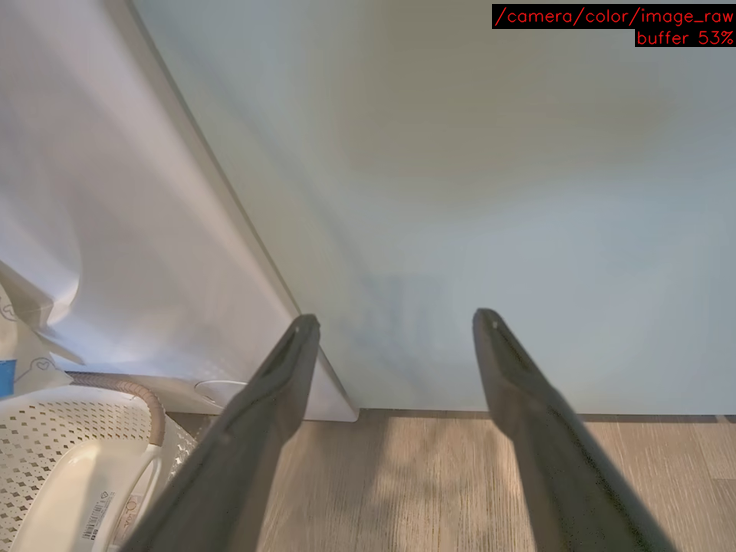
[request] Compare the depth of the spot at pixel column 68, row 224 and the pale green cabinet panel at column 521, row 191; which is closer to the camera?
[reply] pale green cabinet panel at column 521, row 191
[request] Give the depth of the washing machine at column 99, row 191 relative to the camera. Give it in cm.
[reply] 19.5
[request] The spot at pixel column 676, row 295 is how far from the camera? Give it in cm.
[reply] 20.0
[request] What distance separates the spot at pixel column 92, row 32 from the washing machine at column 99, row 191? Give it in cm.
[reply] 8.4
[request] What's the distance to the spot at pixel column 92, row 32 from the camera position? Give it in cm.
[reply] 13.5
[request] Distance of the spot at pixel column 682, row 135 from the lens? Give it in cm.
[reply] 13.0
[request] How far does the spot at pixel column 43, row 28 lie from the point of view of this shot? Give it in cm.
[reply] 13.5
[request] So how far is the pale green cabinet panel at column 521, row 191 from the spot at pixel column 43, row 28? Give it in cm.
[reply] 19.5
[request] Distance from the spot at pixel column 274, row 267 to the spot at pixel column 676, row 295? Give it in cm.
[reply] 24.0
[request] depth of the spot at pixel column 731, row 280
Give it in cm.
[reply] 18.5
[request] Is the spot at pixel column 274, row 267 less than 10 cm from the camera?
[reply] No.
